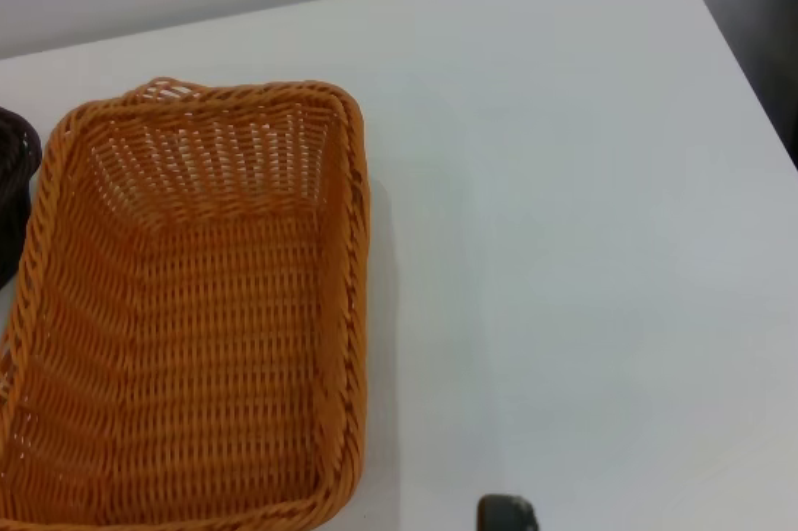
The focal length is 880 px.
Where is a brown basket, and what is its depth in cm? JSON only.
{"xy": [176, 374], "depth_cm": 54.5}
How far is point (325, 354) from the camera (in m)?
0.522
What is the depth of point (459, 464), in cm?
49.7
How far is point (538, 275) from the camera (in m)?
0.565
